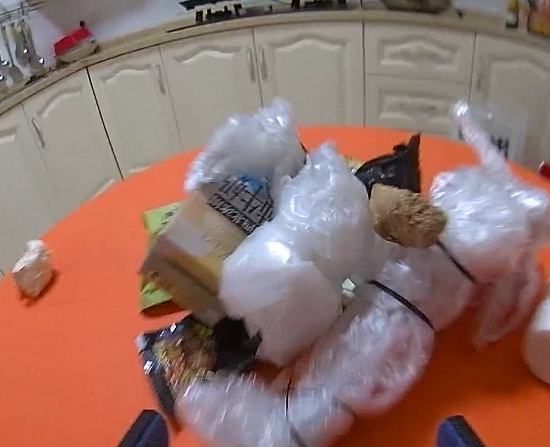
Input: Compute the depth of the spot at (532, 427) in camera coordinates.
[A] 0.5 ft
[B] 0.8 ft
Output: [A]
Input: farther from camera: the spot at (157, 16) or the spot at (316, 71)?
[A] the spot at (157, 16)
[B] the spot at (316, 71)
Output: [A]
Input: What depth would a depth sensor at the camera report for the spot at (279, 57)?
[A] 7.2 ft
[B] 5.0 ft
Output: [B]
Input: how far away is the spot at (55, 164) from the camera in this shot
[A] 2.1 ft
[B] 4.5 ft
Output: [B]
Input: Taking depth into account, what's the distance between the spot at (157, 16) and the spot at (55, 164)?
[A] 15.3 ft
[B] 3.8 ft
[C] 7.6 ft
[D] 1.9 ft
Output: [B]
